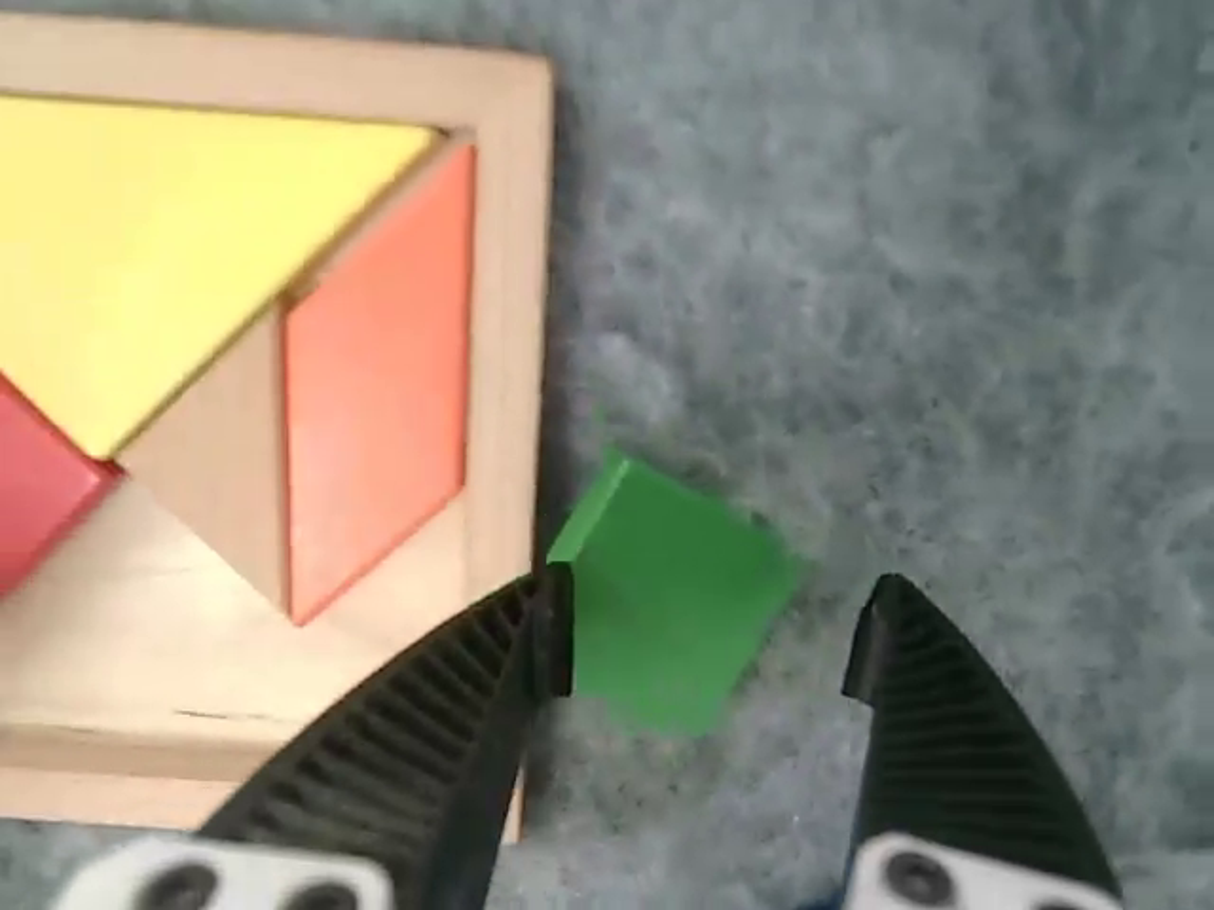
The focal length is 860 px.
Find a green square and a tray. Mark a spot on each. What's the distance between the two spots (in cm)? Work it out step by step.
Green square: at (674, 588), depth ≈ 13.1 cm
Tray: at (511, 285), depth ≈ 12.3 cm
Offset in the image plane ≈ 5.1 cm
Depth offset = 13.1 - 12.3 = 0.8 cm
Straight-line distance = √(offset in the image plane² + depth offset²) = √(5.1² + 0.8²) = 5.2 cm
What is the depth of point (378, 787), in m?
0.085
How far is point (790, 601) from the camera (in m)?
0.142
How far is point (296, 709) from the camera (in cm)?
14.8
